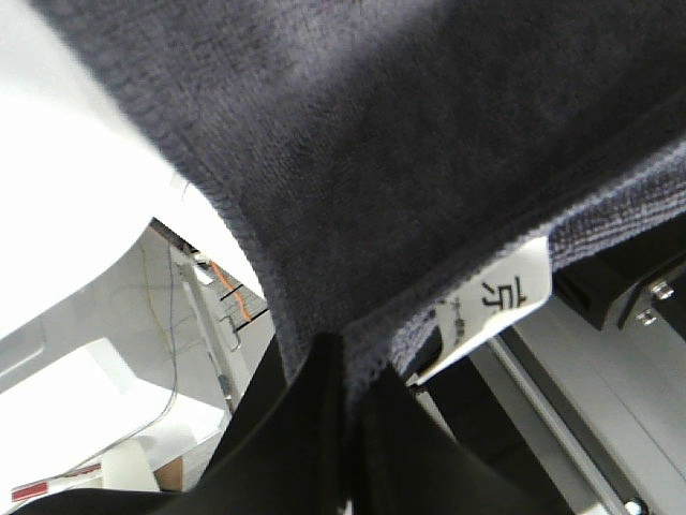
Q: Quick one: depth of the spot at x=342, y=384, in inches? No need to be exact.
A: Roughly 4 in
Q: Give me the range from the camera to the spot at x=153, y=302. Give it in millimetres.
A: Roughly 1024 mm
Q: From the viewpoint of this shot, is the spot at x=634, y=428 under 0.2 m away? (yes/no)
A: No
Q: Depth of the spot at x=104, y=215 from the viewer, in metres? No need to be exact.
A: Roughly 0.12 m
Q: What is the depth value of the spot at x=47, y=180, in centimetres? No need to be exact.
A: Roughly 10 cm
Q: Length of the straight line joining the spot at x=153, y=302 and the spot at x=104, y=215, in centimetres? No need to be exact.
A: Roughly 97 cm
